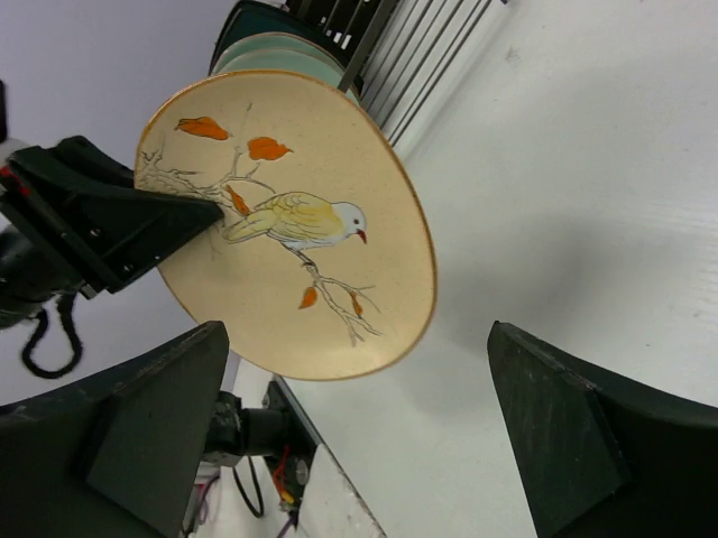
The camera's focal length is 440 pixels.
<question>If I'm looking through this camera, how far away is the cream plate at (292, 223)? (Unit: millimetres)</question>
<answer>263 millimetres</answer>
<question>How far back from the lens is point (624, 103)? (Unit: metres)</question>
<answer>0.273 metres</answer>
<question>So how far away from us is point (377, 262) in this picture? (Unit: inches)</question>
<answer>9.7 inches</answer>
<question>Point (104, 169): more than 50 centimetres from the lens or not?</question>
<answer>no</answer>
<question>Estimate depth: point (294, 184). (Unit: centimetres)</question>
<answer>24.8 centimetres</answer>
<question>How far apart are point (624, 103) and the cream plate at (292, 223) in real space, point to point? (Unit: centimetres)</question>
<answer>22.0 centimetres</answer>
